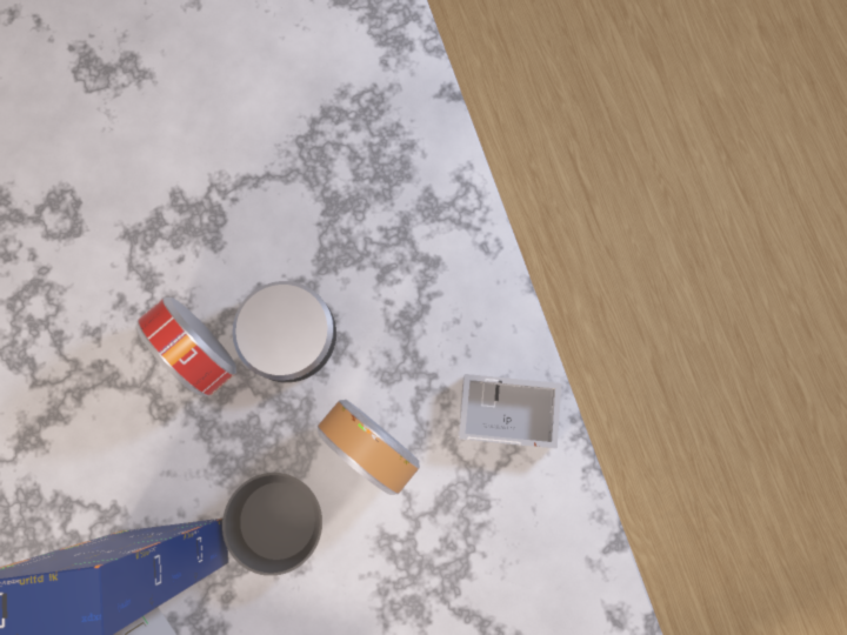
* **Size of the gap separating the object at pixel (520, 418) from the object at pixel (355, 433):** 0.04m
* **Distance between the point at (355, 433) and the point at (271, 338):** 0.12m
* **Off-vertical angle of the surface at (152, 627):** 0°
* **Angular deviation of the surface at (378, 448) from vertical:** 78°
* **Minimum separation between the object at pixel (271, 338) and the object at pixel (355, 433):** 0.04m
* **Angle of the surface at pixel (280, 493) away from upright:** 90°
